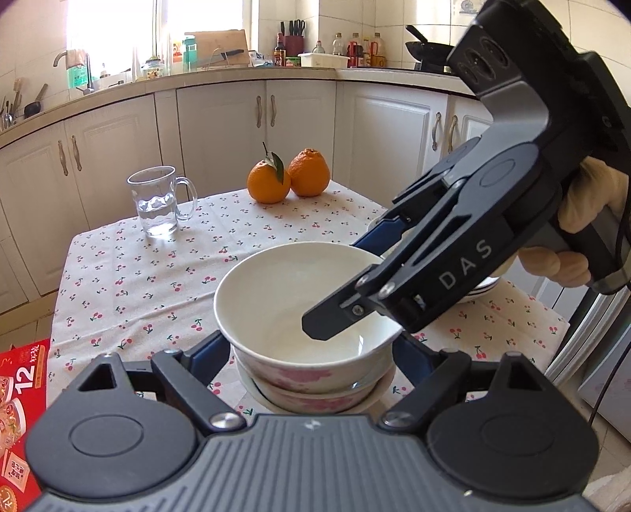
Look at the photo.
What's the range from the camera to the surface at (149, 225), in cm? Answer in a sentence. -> Along the camera's viewing axis, the surface at (149, 225) is 40.6 cm out.
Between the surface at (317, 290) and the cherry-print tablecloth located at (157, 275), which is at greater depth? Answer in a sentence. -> Of the surface at (317, 290) and the cherry-print tablecloth located at (157, 275), the more remote from the camera is the cherry-print tablecloth located at (157, 275).
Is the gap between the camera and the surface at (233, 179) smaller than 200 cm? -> yes
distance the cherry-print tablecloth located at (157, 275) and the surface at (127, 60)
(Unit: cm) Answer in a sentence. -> From the cherry-print tablecloth located at (157, 275) to the surface at (127, 60) it is 146.8 cm.
